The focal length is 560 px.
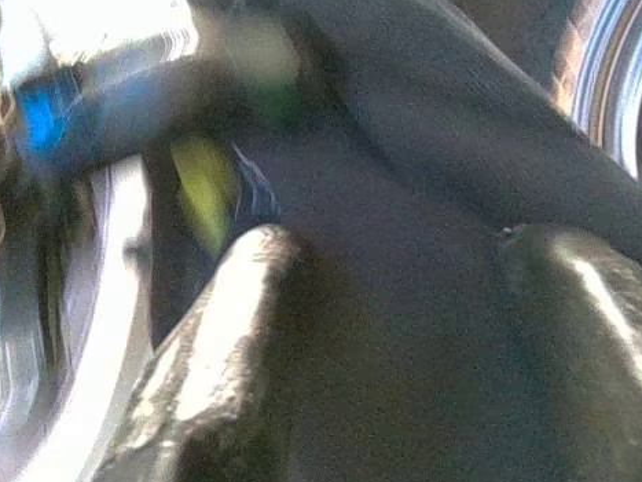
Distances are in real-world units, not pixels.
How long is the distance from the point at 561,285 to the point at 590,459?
2.2cm

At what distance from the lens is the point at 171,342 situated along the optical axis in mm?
67

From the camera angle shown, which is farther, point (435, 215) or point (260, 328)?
point (435, 215)

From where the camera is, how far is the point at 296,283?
8.4 cm

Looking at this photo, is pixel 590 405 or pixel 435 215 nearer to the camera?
pixel 590 405

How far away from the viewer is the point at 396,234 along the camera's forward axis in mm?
105

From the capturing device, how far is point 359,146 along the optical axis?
115 mm

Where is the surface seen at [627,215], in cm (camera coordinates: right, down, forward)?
(5.2, -0.4, 9.4)

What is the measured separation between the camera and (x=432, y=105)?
10.9 centimetres

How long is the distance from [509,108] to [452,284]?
0.035 m

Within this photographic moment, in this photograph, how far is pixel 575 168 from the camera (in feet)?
0.325

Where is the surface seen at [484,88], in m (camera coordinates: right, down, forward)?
(0.031, -0.029, 0.106)

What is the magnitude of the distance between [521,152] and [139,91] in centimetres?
7.5

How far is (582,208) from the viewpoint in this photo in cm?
9.6

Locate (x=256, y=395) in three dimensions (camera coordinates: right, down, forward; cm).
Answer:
(-0.7, 1.7, 6.1)

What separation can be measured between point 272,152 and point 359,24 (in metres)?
0.032

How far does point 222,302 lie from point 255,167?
51 millimetres

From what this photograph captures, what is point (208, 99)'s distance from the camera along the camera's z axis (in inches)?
4.47

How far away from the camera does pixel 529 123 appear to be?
0.103m

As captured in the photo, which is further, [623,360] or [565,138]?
[565,138]
